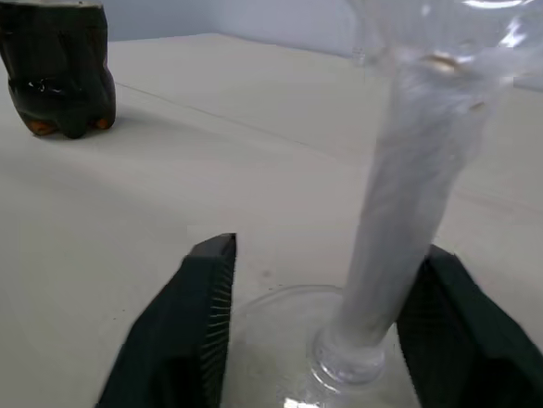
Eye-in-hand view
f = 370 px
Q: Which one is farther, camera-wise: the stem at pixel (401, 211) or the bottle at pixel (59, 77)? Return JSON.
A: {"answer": "bottle"}
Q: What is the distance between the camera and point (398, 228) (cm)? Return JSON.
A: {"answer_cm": 7.3}
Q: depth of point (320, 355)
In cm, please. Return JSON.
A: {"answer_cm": 9.9}
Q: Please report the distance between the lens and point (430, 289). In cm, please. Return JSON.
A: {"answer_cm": 7.0}
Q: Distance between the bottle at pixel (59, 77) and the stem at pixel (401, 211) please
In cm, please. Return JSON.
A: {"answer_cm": 23.7}
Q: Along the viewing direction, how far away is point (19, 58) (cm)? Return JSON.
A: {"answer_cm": 21.8}
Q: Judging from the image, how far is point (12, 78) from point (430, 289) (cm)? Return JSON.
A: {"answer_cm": 26.2}
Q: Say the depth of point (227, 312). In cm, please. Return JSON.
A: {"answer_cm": 8.5}
